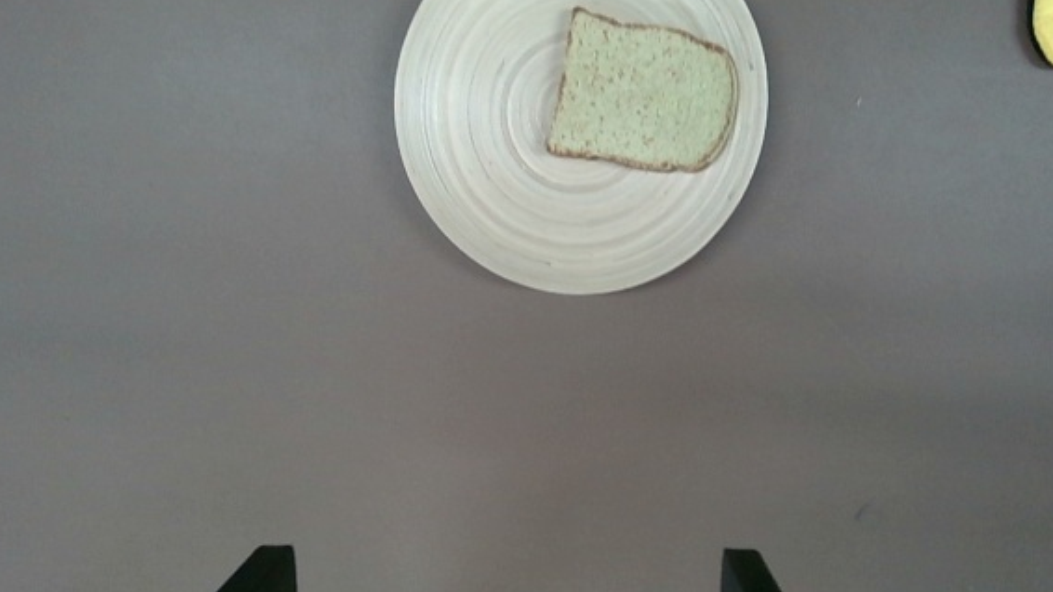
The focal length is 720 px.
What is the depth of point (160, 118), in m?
0.629
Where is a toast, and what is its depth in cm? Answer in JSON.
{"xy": [642, 92], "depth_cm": 58.6}
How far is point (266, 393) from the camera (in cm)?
67.8
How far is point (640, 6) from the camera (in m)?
0.583
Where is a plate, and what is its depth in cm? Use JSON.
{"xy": [495, 123], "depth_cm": 61.2}
